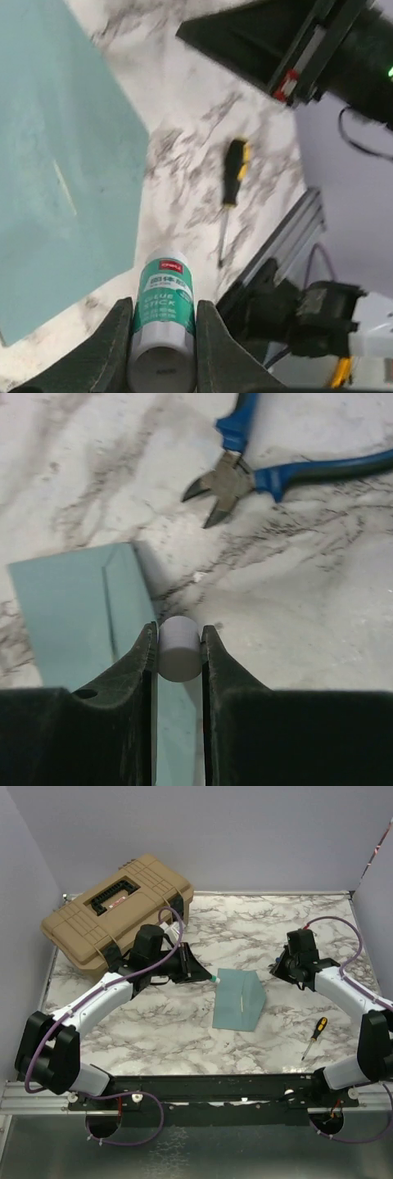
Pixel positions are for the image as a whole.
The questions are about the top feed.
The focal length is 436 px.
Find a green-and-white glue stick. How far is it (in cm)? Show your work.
Location: (163, 327)
Edge pixels: (133, 327), (194, 327)
Span in the image = 194 - 133 = 61 px
Physical span: about 1.6 cm
Depth = focal length * physical span / span in the image = 436 * 1.6 / 61 = 11.4 cm
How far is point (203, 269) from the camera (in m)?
0.51
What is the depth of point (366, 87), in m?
0.28
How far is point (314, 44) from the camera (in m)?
0.27
